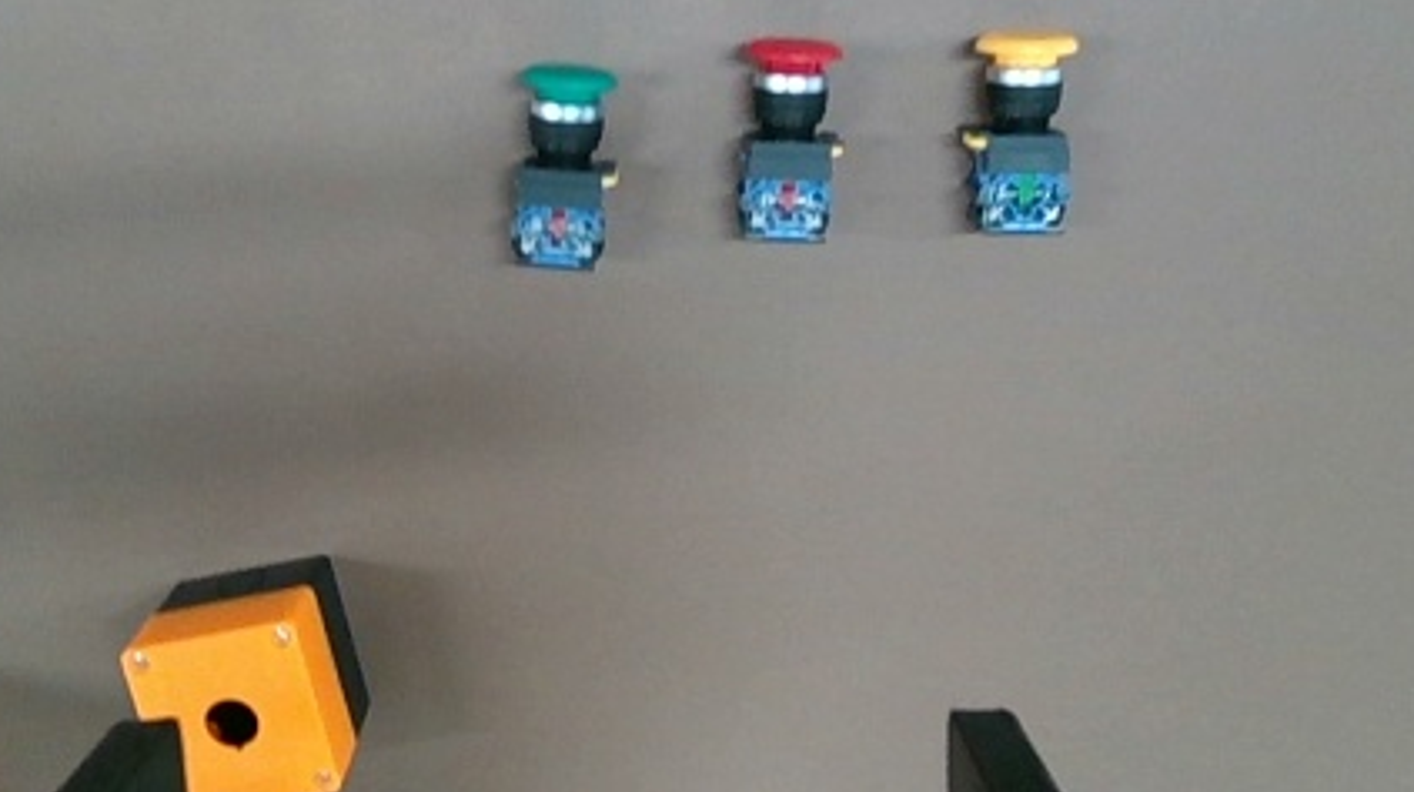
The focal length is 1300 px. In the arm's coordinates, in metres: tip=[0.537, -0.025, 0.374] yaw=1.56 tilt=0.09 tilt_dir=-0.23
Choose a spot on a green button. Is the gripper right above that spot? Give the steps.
Green button: at (563, 162)
Where the gripper would land: (634, 227)
Gap right in the image ≈ -0.027 m
Gap up in the image ≈ 0.030 m
Image right, in the arm's axes = (cos(yaw), sin(yaw)) = (cos(1.56), sin(1.56)) = (0.011, 1.000)
Image up, in the arm's axes = (-sin(yaw), cos(yaw)) = (-1.000, 0.011)
Move = gap right × image right + gap up × image up = -0.027 × (0.011, 1.000) + 0.030 × (-1.000, 0.011) = (-0.030, -0.027) m
Goal = tip + move = (0.537, -0.025) + (-0.030, -0.027) = (0.507, -0.052) m
Length of the move = √((-0.030)² + (-0.027)²) = 0.040 m
Lined up (within 0.02 m)? 0.040 ≥ 0.02, so no
